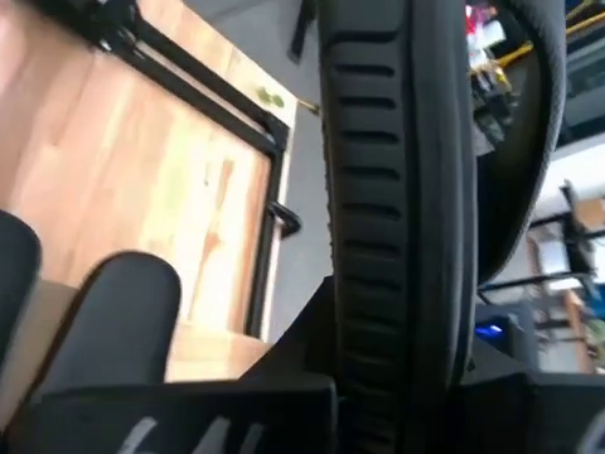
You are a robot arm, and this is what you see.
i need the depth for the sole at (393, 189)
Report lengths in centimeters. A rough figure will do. 6 centimeters
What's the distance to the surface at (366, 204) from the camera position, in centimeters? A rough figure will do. 6 centimeters
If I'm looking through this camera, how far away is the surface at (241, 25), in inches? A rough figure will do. 85 inches
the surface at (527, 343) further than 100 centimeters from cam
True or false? true
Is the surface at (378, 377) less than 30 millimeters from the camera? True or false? false
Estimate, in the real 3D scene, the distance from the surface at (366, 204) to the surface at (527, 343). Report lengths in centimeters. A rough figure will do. 302 centimeters
